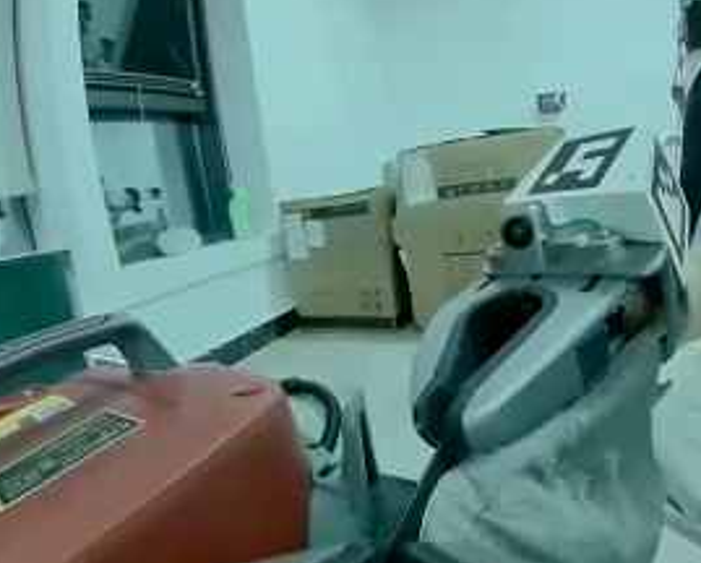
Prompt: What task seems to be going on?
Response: Possibly handling the red machine, but it's unclear

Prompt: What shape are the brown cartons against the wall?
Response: Boxy, with rectangular sides

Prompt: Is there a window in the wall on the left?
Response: Yes, there is.

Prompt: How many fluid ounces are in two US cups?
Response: 16 fluid ounces

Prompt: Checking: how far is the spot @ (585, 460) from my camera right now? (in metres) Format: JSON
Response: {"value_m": 0.13}

